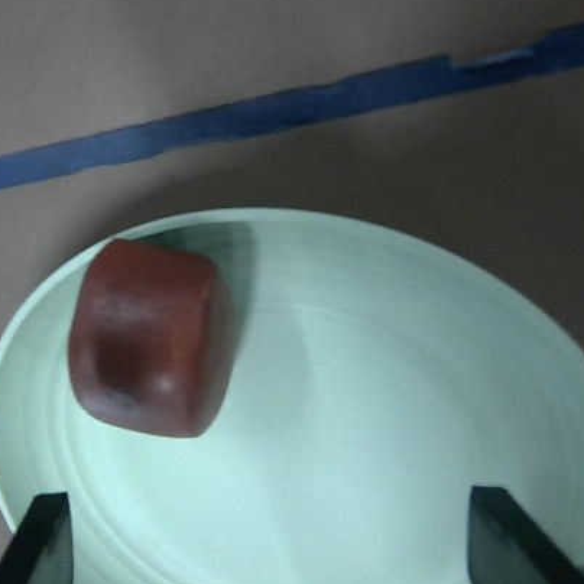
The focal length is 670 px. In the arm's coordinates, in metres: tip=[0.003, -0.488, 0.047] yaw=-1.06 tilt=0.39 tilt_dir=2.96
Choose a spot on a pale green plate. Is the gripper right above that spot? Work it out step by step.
Pale green plate: at (401, 382)
Where the gripper would land: (297, 387)
Gap right in the image ≈ 0.031 m
Gap up in the image ≈ 0.006 m
Image right, in the arm's axes = (cos(yaw), sin(yaw)) = (cos(-1.06), sin(-1.06)) = (0.489, -0.872)
Image up, in the arm's axes = (-sin(yaw), cos(yaw)) = (0.872, 0.489)
Move = gap right · image right + gap up · image up = 0.031 · (0.489, -0.872) + 0.006 · (0.872, 0.489) = (0.020, -0.024) m
New position = tip + move = (0.003, -0.488) + (0.020, -0.024) = (0.023, -0.512) m
Length of the move = √(0.020² + (-0.024)²) = 0.031 m
Lined up (within 0.02 m)? 0.031 ≥ 0.02, so no
